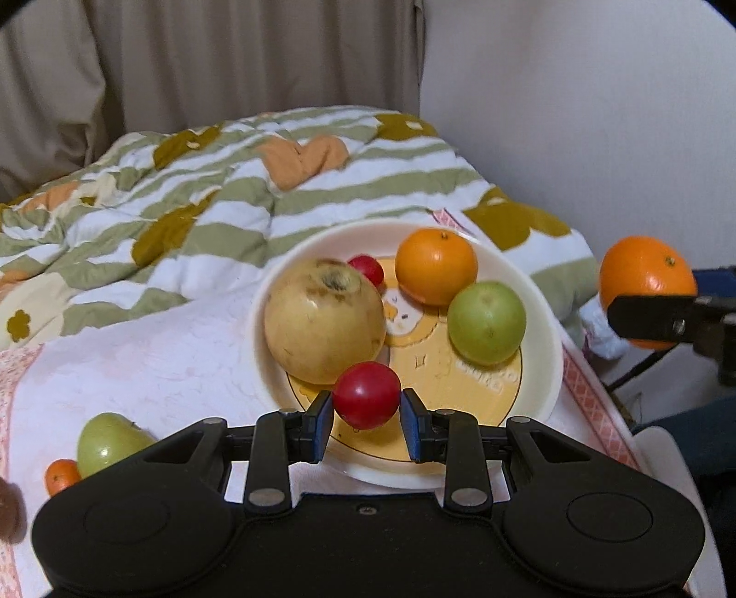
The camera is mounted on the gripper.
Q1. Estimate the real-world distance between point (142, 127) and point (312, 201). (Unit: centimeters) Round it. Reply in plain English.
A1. I get 86 cm.

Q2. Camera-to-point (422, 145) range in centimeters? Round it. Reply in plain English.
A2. 79 cm or so.

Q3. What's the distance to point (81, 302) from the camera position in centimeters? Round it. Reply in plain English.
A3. Looks like 47 cm.

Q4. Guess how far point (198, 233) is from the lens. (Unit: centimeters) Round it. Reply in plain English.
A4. 50 cm, roughly.

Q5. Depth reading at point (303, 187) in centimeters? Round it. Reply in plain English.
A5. Point (303, 187) sits about 69 cm away.

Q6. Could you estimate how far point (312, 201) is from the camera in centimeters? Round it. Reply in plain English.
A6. It's 66 cm away.

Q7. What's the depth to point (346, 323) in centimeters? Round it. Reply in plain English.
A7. 17 cm from the camera.

